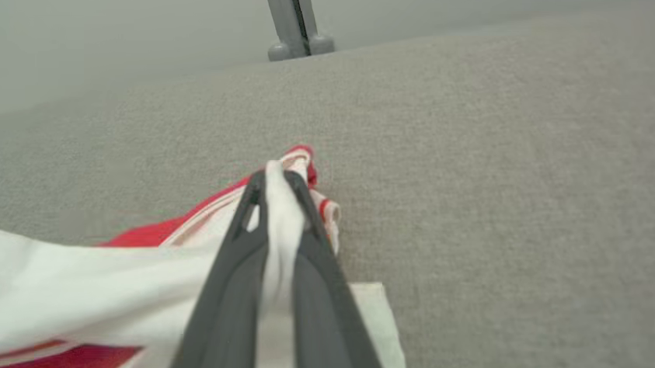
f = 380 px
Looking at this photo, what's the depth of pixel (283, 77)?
It's about 12.0 in away.

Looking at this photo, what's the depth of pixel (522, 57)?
It's about 10.3 in away.

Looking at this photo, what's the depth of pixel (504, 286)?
It's about 6.1 in away.

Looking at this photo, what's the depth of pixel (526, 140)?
It's about 8.0 in away.

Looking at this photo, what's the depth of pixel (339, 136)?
It's about 9.2 in away.

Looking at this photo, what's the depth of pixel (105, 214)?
It's about 8.7 in away.

